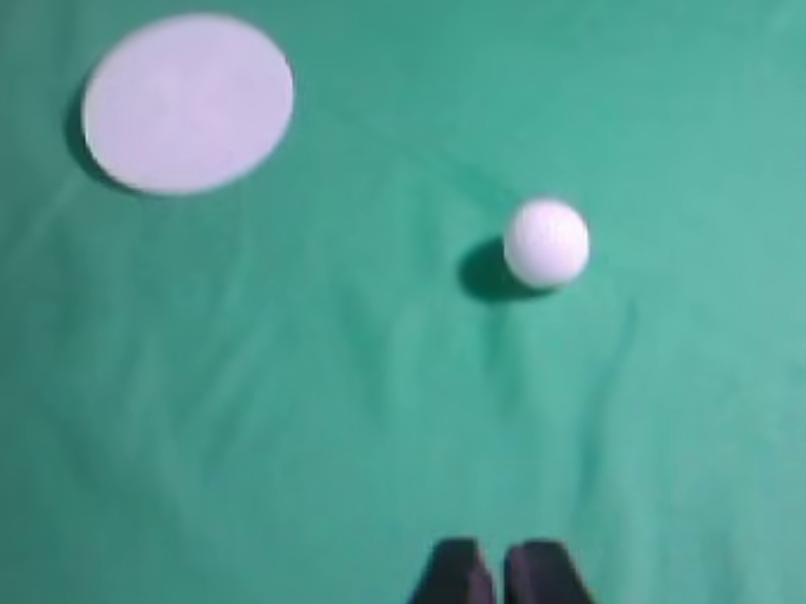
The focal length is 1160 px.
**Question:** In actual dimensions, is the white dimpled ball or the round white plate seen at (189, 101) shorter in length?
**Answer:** The white dimpled ball

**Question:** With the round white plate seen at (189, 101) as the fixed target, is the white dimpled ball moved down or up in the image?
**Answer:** Up

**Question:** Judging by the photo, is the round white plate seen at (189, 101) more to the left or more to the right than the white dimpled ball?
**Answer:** Left

